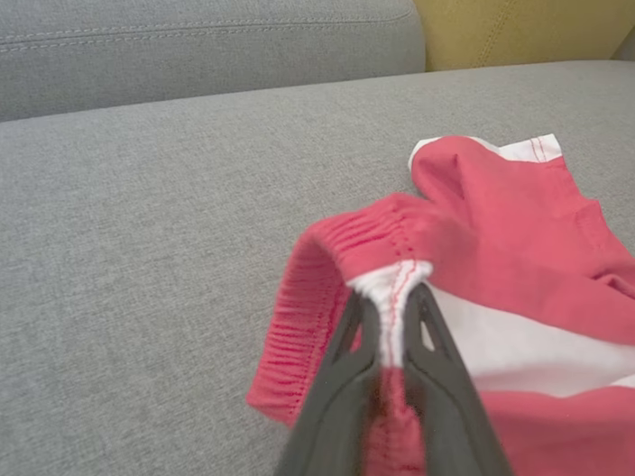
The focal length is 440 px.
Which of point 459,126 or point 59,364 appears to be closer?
point 59,364

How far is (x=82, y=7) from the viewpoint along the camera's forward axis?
0.379 m

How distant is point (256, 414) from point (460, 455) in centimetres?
12.2

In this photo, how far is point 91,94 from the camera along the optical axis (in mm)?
391

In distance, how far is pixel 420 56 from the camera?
554 mm

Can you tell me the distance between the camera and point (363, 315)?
90 millimetres

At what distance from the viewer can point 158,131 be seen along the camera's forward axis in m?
0.268

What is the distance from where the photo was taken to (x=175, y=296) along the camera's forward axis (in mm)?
195

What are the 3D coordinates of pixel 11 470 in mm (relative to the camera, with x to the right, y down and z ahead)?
(-98, 75, 150)

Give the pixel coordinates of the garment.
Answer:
[553, 344]

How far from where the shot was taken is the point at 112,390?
169 mm

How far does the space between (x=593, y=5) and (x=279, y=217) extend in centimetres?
53.9

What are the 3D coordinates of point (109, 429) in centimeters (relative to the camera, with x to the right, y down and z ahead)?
(-7.1, 6.6, 16.1)

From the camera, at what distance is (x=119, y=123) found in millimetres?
271

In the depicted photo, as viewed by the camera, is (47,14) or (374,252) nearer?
(374,252)

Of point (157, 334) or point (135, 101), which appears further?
point (135, 101)

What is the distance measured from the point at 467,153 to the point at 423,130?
73 millimetres

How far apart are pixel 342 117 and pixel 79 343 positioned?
20.0 cm
